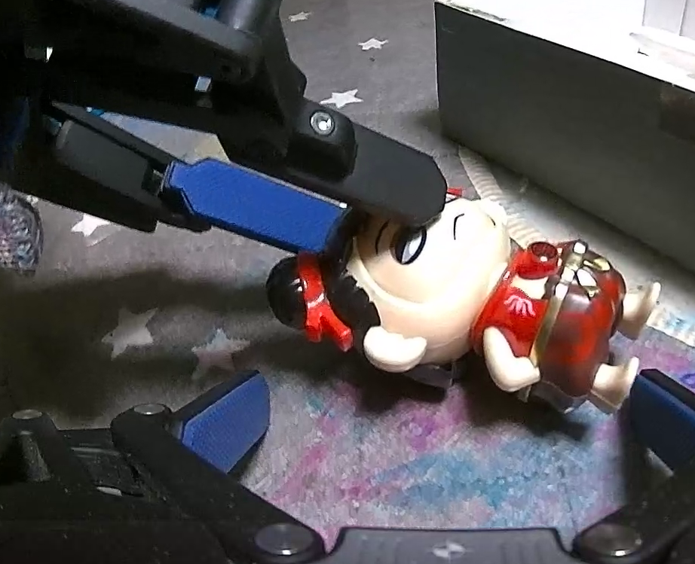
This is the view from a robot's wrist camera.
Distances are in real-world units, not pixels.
The spot at (x=336, y=38) lies at a distance from the spot at (x=517, y=177) of about 242 millimeters.
Between the spot at (x=517, y=177) and the spot at (x=332, y=334), the object deeper in the scene is the spot at (x=517, y=177).
Of the spot at (x=28, y=71) and the spot at (x=469, y=363), the one farther from the camera is the spot at (x=469, y=363).
Going straight from the spot at (x=332, y=334) to the spot at (x=469, y=363) covers 48 millimeters.
Looking through the camera, the spot at (x=89, y=3) is about 69 millimeters away.
The spot at (x=418, y=354) and the spot at (x=336, y=38) differ in depth, and the closer of them is the spot at (x=418, y=354).
